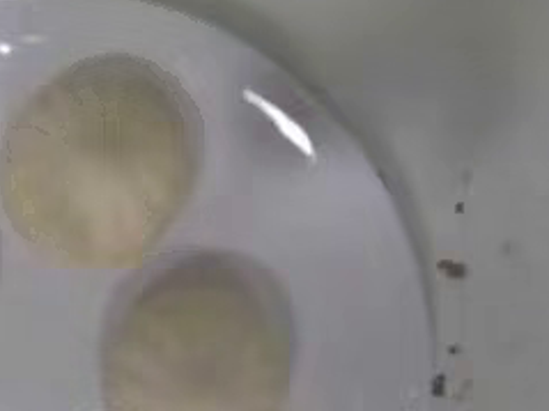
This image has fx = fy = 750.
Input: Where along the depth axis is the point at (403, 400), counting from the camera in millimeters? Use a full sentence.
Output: Relative to the camera, the point at (403, 400) sits at a depth of 324 millimetres.
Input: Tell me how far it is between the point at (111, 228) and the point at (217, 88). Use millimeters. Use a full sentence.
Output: The estimated distance from the point at (217, 88) to the point at (111, 228) is 72 millimetres.
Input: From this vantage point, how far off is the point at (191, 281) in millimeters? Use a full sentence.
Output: From the look of it, the point at (191, 281) is 309 millimetres from the camera.
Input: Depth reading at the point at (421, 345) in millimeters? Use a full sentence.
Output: The point at (421, 345) sits 327 millimetres from the camera.
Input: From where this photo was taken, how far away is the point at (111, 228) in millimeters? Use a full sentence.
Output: The distance from the camera to the point at (111, 228) is 304 millimetres.
